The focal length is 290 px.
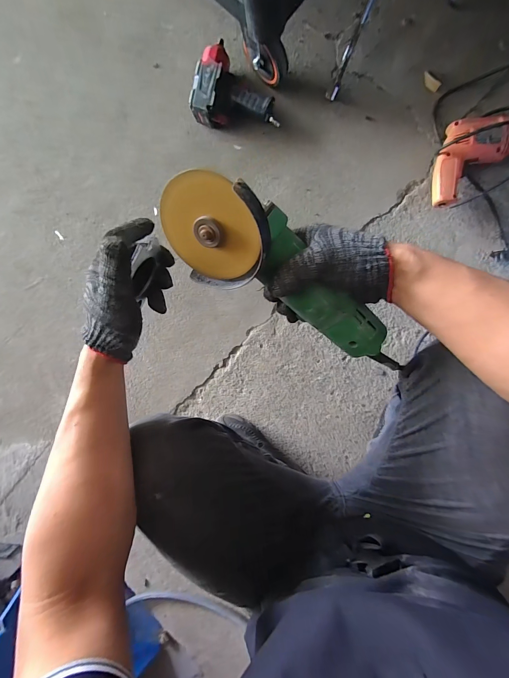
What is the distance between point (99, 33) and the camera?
75.6cm

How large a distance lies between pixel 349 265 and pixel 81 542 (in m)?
0.352

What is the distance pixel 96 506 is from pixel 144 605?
0.784 metres

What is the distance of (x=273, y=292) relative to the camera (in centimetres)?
30.2

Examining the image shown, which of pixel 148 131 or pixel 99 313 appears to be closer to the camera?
pixel 99 313

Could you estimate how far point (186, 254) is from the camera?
0.304 m

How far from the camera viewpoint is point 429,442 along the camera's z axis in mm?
349

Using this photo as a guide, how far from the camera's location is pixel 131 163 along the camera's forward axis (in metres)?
0.772

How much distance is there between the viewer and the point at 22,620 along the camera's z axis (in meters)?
0.234

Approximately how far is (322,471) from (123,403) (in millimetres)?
552

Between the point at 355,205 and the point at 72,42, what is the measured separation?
87.3 cm

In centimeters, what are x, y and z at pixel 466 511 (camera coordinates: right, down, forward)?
(24.8, 20.2, 33.7)

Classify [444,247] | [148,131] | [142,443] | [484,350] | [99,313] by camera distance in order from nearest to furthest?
[484,350]
[99,313]
[142,443]
[444,247]
[148,131]

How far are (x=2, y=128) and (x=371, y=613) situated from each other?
1282mm

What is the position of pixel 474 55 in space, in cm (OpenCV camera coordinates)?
(47.1, -60.9, 61.7)

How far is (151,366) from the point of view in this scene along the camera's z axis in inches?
30.69

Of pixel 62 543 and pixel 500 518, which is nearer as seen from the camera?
pixel 62 543

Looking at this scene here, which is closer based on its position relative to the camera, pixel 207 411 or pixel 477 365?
pixel 477 365

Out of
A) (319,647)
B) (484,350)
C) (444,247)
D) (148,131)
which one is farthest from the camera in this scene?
(148,131)

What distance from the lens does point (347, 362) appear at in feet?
2.285

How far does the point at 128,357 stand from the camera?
1.123ft

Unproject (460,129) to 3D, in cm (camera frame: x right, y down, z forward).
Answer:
(42.8, -43.5, 59.7)

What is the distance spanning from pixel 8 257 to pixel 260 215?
0.914 m
